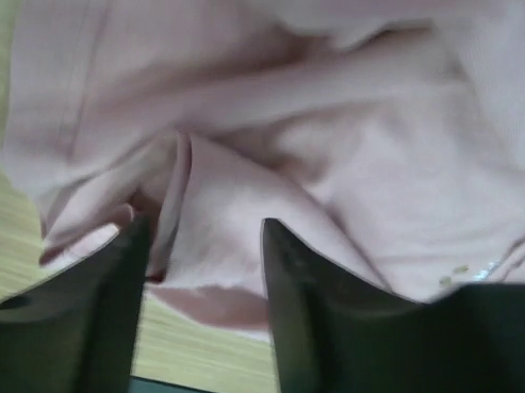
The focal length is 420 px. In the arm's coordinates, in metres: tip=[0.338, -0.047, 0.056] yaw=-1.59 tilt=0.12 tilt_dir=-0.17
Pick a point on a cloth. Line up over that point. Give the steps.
Cloth: at (215, 80)
Where the gripper would land: (207, 144)
Error right in the image: about 0.003 m
Error up in the image: about 0.034 m
Image right, in the arm's axes = (cos(yaw), sin(yaw)) = (cos(-1.59), sin(-1.59)) = (-0.019, -1.000)
Image up, in the arm's axes = (-sin(yaw), cos(yaw)) = (1.000, -0.019)
Move = error right * image right + error up * image up = 0.003 * (-0.019, -1.000) + 0.034 * (1.000, -0.019) = (0.034, -0.004) m
Goal = tip + move = (0.338, -0.047) + (0.034, -0.004) = (0.372, -0.051) m
Length of the move = sqrt(0.034^2 + (-0.004)^2) = 0.034 m
Already lined up (within 0.02 m)? 0.034 >= 0.02, so no
